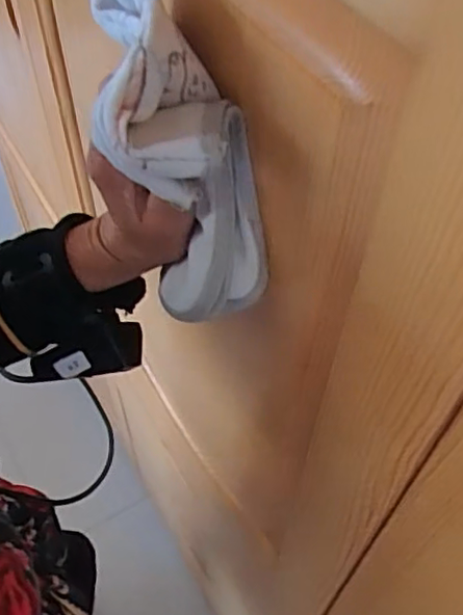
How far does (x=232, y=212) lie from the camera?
31.2cm

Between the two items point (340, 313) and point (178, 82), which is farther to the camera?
point (340, 313)

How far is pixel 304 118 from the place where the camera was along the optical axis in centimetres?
25.3

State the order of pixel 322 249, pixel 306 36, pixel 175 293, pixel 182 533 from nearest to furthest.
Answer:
1. pixel 306 36
2. pixel 322 249
3. pixel 175 293
4. pixel 182 533

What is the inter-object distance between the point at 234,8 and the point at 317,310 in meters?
0.146

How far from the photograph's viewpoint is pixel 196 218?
1.056ft

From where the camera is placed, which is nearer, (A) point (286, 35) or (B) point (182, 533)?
(A) point (286, 35)

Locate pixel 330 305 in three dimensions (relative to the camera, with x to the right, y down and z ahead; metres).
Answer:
(0.047, -0.001, 0.305)

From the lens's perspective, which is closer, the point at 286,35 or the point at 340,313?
the point at 286,35

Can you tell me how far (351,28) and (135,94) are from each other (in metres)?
0.086

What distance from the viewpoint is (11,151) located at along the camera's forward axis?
1.095 meters

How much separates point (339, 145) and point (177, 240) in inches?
4.91

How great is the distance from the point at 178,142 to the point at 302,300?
0.453ft

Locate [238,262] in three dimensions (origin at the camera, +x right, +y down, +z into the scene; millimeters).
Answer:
(4, -23, 328)

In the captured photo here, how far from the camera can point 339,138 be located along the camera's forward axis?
231mm

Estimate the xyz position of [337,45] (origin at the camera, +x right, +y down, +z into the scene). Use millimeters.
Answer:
(35, -87, 211)

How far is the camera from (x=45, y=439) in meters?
1.051

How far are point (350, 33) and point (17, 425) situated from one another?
96.5 cm

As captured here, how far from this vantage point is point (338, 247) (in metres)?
0.264

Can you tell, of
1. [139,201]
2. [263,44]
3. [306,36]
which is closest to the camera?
[306,36]

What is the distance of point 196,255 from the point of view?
0.329m

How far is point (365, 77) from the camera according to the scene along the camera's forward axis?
210 millimetres

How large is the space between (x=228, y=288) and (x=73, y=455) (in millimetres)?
806
